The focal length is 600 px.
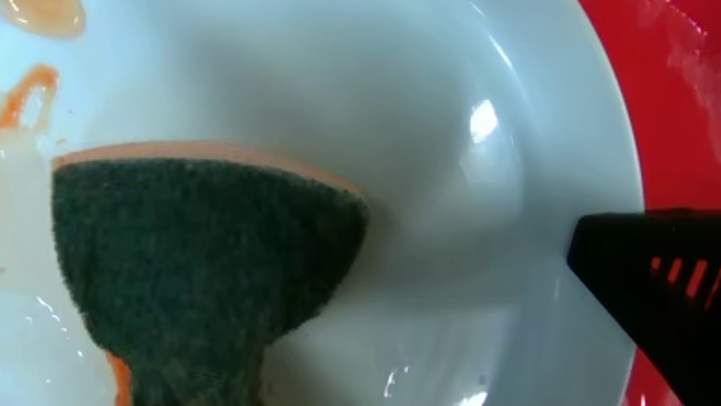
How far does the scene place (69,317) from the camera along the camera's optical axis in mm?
115

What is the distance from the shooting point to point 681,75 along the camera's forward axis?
0.195m

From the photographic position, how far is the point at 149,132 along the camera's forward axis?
0.121m

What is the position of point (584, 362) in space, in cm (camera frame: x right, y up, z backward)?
(5.9, -4.3, -16.7)

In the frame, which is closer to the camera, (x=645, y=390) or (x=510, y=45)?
(x=510, y=45)

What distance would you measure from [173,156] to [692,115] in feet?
0.525

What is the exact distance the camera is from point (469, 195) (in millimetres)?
160

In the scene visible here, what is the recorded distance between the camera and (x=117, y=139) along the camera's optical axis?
4.67 inches

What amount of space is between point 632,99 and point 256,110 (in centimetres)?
11.5

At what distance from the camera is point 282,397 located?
0.454ft

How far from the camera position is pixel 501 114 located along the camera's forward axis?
16.1 cm

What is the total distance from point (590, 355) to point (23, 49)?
155 millimetres

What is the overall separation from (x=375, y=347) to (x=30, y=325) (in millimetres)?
80

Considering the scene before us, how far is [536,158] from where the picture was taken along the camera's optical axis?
0.165 meters

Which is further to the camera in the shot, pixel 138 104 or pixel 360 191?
pixel 360 191

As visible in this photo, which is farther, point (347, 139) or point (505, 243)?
point (505, 243)

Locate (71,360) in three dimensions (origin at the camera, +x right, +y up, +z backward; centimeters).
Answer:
(-5.9, -3.2, -11.6)

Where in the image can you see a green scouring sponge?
(210,260)

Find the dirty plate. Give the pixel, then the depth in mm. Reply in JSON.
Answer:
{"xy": [468, 67], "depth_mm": 156}
